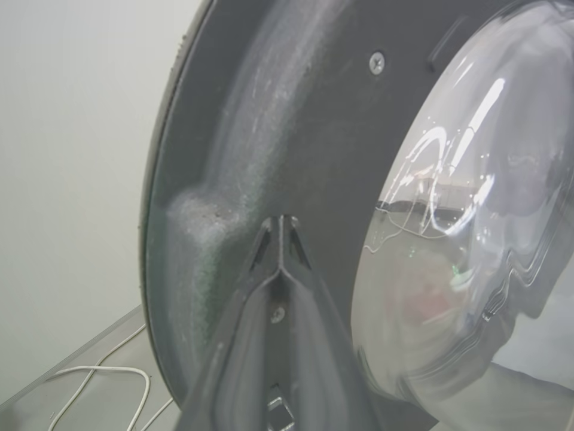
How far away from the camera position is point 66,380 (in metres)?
0.85

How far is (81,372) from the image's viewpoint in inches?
34.42

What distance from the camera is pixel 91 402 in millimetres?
777

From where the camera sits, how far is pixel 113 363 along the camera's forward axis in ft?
2.92

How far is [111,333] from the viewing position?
0.98 m
